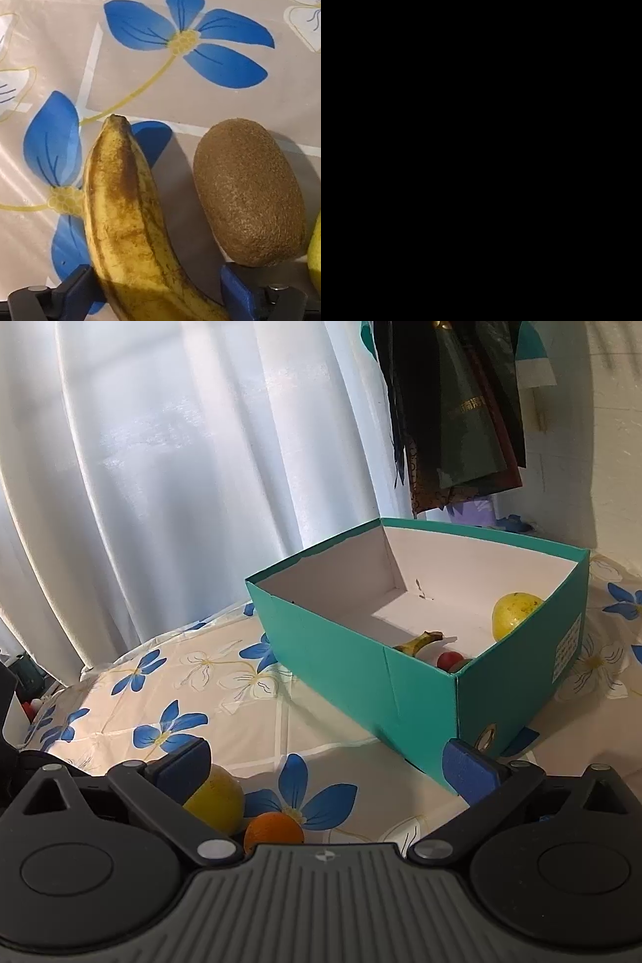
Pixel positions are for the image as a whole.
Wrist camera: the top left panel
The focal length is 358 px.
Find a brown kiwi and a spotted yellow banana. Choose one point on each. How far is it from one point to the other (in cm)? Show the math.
Brown kiwi: at (248, 199), depth ≈ 14.5 cm
Spotted yellow banana: at (136, 233), depth ≈ 14.0 cm
Gap across the image ≈ 4.8 cm
Depth gap = 14.5 − 14.0 = 0.5 cm
Total distance = √(gap across the image² + depth gap²) = √(4.8² + 0.5²) = 4.8 cm
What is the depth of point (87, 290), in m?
0.13
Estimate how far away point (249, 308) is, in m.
0.10
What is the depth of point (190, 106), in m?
0.19
